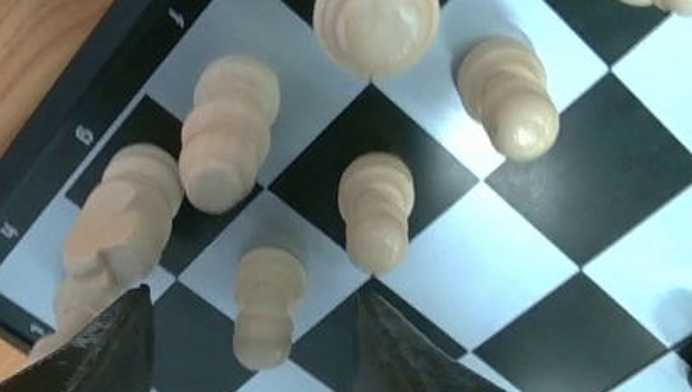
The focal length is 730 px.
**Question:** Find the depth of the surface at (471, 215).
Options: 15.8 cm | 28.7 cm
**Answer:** 15.8 cm

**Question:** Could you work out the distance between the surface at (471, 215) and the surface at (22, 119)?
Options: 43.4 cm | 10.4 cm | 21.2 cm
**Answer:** 10.4 cm

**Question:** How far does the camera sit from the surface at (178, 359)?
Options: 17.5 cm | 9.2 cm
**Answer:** 17.5 cm

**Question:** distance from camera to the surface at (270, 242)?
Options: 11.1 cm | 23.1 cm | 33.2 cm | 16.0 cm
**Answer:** 16.0 cm

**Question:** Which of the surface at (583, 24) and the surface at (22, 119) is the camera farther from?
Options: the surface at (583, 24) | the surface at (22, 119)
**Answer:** the surface at (22, 119)

